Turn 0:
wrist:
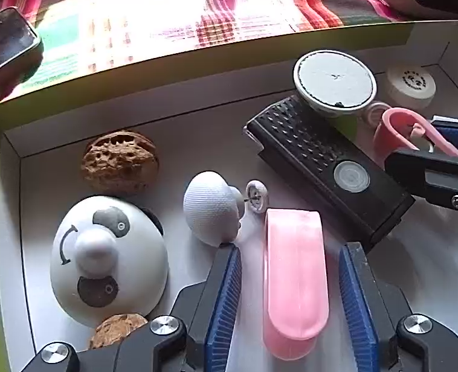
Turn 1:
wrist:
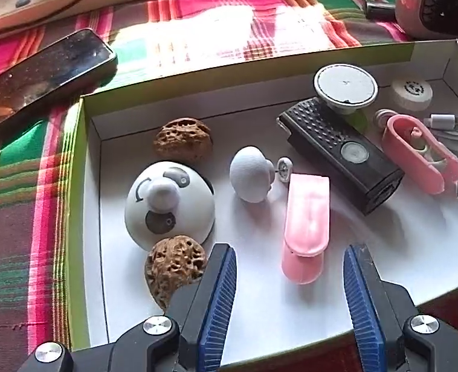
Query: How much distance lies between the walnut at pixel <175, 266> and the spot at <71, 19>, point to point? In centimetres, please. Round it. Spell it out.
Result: thirty-one centimetres
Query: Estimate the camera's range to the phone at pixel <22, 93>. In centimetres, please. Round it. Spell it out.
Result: twenty-four centimetres
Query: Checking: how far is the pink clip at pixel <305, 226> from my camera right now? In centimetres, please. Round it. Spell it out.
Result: fourteen centimetres
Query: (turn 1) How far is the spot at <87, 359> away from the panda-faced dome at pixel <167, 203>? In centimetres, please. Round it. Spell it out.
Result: nine centimetres
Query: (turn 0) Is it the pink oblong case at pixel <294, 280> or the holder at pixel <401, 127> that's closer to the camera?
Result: the pink oblong case
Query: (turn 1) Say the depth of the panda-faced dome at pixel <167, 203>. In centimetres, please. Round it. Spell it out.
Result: sixteen centimetres
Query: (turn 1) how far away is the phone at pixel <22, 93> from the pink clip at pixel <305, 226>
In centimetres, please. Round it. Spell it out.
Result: twenty-two centimetres
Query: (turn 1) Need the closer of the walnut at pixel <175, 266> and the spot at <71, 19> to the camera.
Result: the walnut at pixel <175, 266>
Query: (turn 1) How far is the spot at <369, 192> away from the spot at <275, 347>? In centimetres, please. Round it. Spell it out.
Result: eight centimetres
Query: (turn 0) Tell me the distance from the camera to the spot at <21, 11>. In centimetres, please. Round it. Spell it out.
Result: twenty-three centimetres
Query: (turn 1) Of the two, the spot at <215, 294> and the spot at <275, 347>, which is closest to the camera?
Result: the spot at <215, 294>
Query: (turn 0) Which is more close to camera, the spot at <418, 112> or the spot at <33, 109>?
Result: the spot at <33, 109>
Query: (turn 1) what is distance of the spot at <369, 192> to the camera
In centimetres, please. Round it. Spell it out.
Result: fifteen centimetres
